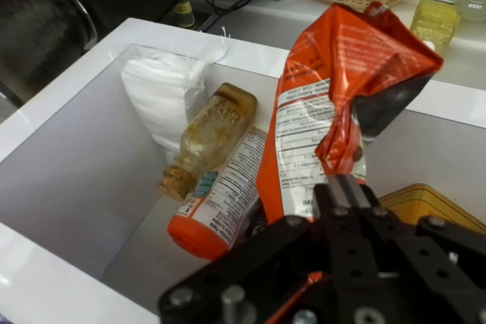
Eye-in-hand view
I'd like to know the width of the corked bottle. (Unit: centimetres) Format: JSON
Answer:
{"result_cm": 4.6}
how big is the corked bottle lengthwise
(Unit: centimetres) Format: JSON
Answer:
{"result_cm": 12.4}
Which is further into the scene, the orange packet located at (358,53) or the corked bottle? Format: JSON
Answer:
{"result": "corked bottle"}
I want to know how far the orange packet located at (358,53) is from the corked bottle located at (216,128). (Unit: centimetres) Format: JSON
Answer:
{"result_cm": 17.0}
